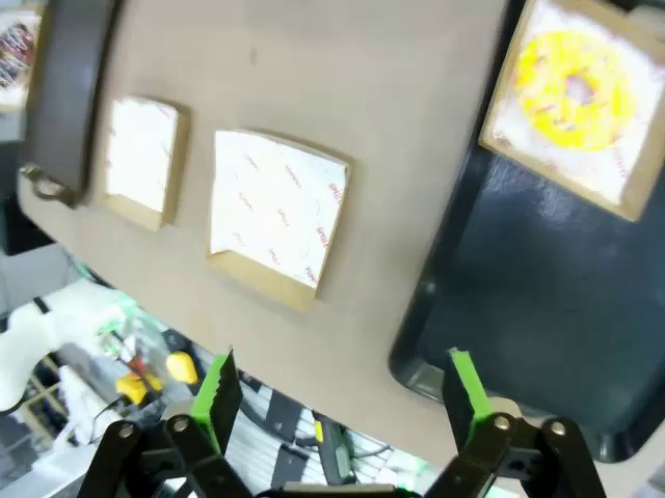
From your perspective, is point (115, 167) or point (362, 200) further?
point (115, 167)

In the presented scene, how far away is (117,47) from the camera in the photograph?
1.317 ft

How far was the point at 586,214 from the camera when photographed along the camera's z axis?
25.2 centimetres

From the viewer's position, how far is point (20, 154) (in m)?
0.53

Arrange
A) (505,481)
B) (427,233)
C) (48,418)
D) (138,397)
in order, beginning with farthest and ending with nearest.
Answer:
(48,418) → (138,397) → (505,481) → (427,233)

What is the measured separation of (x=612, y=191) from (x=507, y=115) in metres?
0.10

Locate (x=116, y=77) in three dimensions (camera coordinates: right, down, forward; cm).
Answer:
(-29.5, -24.6, 41.3)

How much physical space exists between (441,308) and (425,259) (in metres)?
0.04

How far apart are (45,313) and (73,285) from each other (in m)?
0.11

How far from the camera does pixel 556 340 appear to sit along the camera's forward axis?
287 mm

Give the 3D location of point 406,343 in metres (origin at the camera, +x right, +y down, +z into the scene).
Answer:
(0.065, 0.077, 0.327)

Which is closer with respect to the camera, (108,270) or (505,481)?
(505,481)

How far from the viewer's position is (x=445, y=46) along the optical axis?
0.874 ft

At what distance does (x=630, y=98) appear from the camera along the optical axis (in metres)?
0.19

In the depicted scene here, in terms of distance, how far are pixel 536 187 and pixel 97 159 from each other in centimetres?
55.0

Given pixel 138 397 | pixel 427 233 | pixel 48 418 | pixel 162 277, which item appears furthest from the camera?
pixel 48 418

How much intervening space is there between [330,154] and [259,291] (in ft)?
0.55

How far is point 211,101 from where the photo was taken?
0.36m

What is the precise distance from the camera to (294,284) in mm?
378

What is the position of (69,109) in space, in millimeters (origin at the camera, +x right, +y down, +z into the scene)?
(-423, -238, 465)

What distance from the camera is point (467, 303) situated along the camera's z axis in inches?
12.20

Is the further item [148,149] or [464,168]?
[148,149]

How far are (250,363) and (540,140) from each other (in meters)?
0.38
